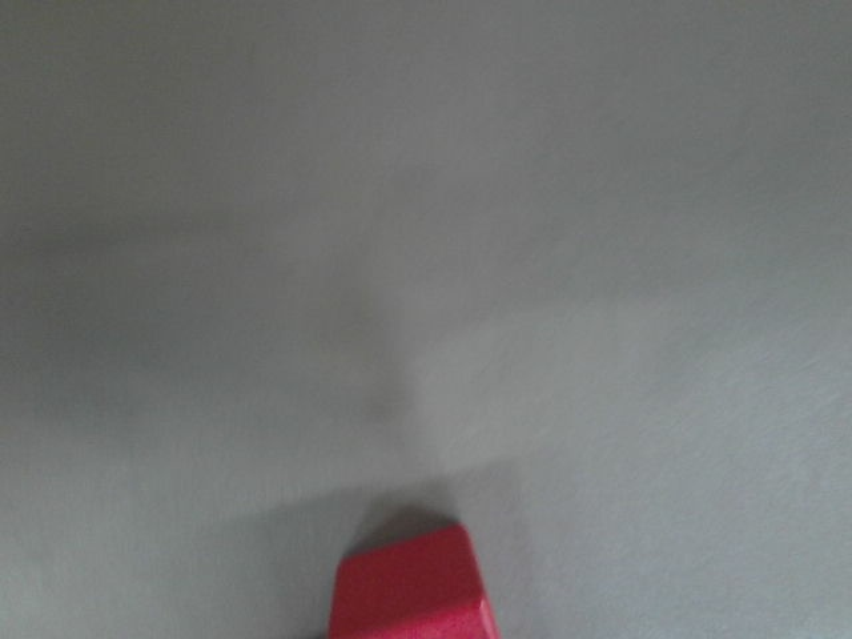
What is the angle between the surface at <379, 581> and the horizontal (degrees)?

89

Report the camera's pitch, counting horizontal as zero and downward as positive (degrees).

82

